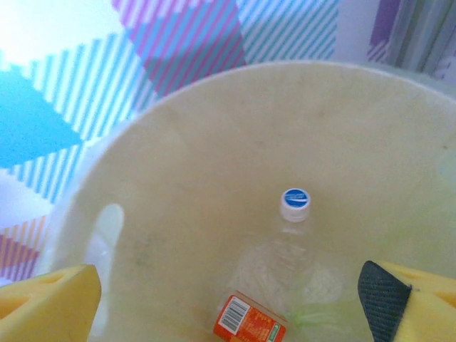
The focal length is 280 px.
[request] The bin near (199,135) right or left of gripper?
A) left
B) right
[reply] A)
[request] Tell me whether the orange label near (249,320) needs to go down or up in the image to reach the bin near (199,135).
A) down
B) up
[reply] B)
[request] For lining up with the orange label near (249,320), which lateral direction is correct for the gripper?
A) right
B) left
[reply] A)
